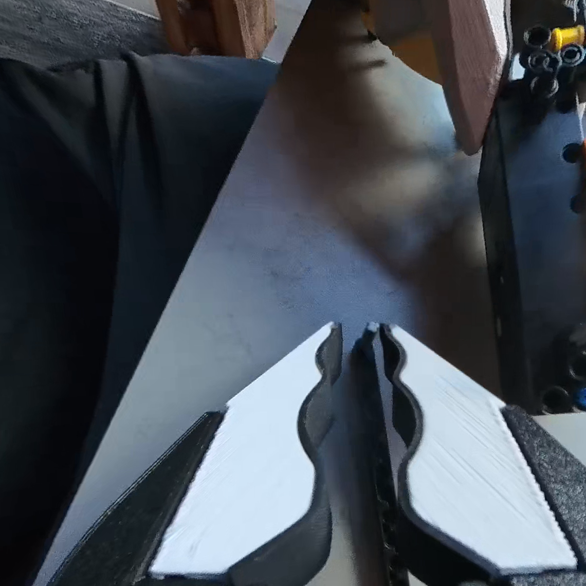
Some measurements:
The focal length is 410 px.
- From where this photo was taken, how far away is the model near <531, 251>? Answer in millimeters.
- Roughly 117 millimeters from the viewpoint.
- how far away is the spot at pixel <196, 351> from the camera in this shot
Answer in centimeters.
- I'd say 16.9 centimeters.
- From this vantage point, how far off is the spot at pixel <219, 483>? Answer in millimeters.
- It's about 75 millimeters away.
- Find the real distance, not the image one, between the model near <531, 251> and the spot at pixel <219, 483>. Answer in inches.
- About 4.2 inches apart.
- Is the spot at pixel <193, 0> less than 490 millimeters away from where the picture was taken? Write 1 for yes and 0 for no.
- 0
